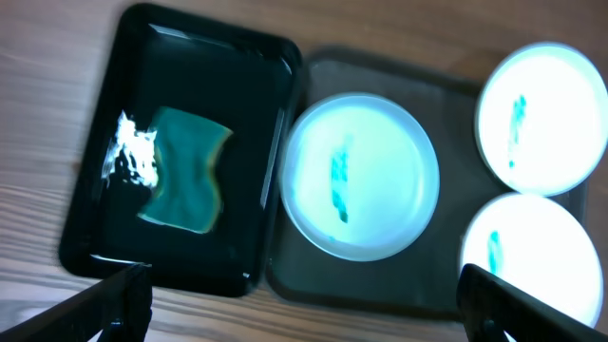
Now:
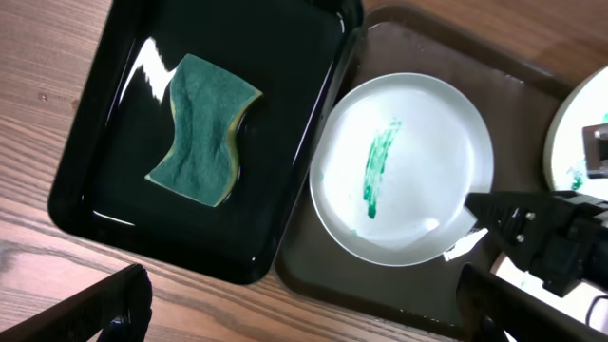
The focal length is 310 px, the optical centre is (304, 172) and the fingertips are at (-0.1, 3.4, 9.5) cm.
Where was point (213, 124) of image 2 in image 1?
[194, 162]
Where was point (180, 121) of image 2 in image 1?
[166, 164]
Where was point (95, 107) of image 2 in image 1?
[92, 164]
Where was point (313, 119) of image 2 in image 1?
[278, 144]
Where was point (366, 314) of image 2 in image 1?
[357, 311]
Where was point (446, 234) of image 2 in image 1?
[411, 226]
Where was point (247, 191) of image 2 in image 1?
[231, 214]
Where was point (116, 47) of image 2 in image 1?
[105, 112]
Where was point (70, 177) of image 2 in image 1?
[77, 225]
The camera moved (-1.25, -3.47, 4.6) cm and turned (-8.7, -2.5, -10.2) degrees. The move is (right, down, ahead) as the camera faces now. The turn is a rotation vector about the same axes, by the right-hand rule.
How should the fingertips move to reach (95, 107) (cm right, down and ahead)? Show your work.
Match in image 1: (92, 164)
Lens distortion: small
Without the rotation = (92, 164) rotated by (8.7, 2.5, 10.2) degrees = (115, 81)
Parallax in y = 81 - 107 = -26 px
Pixels from centre = 81 - 172 = -91 px
Depth = (focal length * move down - pixels from centre * move ahead) / parallax = (310 * (-3.47) - (-91) * 4.6) / (-26) = (-1075.7 - (-418.6)) / (-26) = -657.1 / (-26) = 25.3 cm
Right of the camera ≈ -17.3 cm
Down from the camera ≈ -5.3 cm
Offset = (right, down, depth) - fingertips = (-17.3, -5.3, 25.3) - (-0.1, 3.4, 9.5) = (-17.2, -8.7, 15.8) cm
Would closing now pinch that exact spot? no
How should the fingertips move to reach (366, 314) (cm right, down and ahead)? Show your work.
Match in image 1: (357, 311)
Lens distortion: small
Without the rotation = (357, 311) rotated by (8.7, 2.5, 10.2) degrees = (347, 266)
Parallax in y = 266 - 314 = -48 px
Pixels from centre = 266 - 172 = 94 px
Depth = (focal length * move down - pixels from centre * move ahead) / parallax = (310 * (-3.47) - 94 * 4.6) / (-48) = (-1075.7 - 432.4) / (-48) = -1508.1 / (-48) = 31.4 cm
Right of the camera ≈ 6.3 cm
Down from the camera ≈ 14.7 cm
Offset = (right, down, depth) - fingertips = (6.3, 14.7, 31.4) - (-0.1, 3.4, 9.5) = (6.4, 11.3, 21.9) cm
Would closing now pinch that exact spot? no
